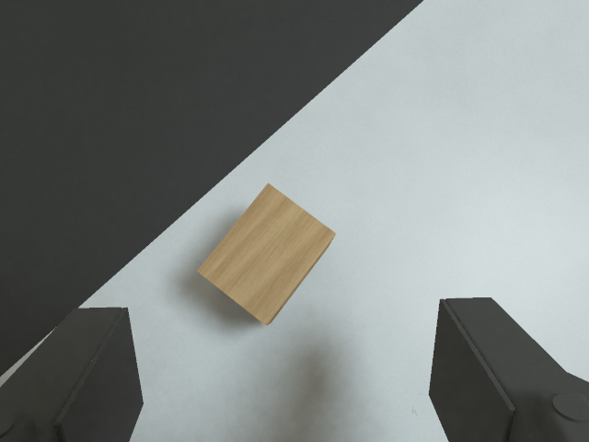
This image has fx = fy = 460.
How far into the scene is the block @ (x=267, y=254), counting from the camera, in cm? Digits only.
12.0
Distance of pixel (x=125, y=94) from the lens, in cm? Digits only.
15.9
What's the z-distance of pixel (x=327, y=84) from the camera, in cm? Digits only.
16.0
What's the distance between pixel (x=525, y=141) and the block @ (x=267, y=254), in cm? Digits only.
10.0
What's the range from the camera to pixel (x=184, y=214), in cm? Digits only.
15.1
how far away is pixel (x=525, y=141) from the camera in this shot
(in cm) Digits only.
15.6
How far into the scene is pixel (x=469, y=184), counting from the camera, in cm? Digits only.
15.3
Work out how far pixel (x=309, y=198) is from the camera's viewpoint. (in cm) Digits only.
15.2
